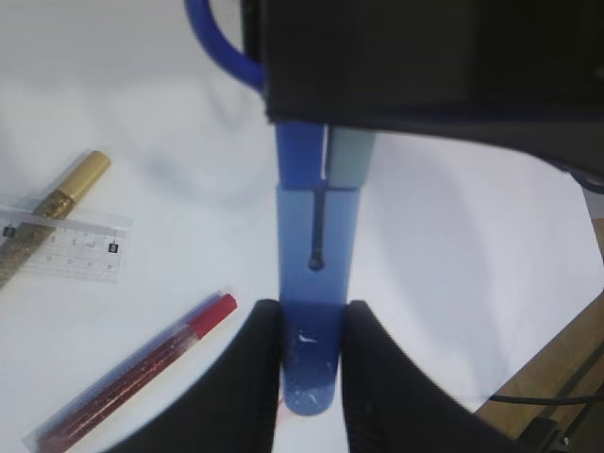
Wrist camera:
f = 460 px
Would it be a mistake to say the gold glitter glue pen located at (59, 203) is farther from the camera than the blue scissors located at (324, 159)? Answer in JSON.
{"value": "no"}
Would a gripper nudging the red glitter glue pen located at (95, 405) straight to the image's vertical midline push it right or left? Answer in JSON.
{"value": "right"}
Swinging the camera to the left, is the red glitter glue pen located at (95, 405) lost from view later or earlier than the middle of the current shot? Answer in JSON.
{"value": "later"}
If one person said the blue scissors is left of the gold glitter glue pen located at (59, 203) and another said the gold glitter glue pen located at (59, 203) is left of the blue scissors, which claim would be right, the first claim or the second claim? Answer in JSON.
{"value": "the second claim"}
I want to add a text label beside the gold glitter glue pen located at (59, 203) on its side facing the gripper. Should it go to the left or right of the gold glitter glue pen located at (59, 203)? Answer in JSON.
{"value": "right"}
